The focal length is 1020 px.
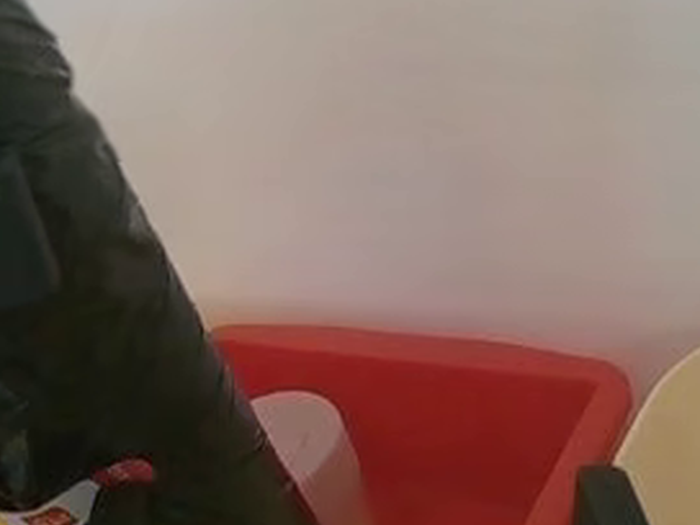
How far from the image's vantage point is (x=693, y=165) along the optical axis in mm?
320

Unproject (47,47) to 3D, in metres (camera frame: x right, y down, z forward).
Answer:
(-0.045, -0.032, 0.150)

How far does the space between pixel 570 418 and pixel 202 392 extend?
207mm

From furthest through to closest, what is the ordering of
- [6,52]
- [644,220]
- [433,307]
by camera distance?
[433,307]
[644,220]
[6,52]

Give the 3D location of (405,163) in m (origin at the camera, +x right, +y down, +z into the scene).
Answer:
(0.020, -0.036, 0.371)

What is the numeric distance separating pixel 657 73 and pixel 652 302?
86 mm

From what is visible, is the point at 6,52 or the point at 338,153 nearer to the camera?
the point at 6,52

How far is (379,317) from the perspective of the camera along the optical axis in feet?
1.37

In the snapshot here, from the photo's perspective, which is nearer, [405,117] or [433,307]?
[405,117]

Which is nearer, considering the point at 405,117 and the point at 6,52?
the point at 6,52

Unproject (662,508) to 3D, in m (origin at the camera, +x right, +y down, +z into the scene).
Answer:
(0.095, 0.075, 0.309)

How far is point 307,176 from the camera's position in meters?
0.40

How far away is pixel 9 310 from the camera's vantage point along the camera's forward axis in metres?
0.15

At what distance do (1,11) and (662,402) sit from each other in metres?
0.23

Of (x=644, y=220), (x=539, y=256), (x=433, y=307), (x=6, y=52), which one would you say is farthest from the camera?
(x=433, y=307)

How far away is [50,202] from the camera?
0.15 meters

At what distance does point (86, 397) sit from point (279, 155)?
0.26 m

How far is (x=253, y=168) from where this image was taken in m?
0.41

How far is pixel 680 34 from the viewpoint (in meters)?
0.30

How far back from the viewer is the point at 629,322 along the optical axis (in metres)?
0.36

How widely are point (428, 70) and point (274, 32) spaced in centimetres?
6.0

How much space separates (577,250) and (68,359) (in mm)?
246

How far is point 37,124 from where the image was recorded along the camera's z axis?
0.482 feet
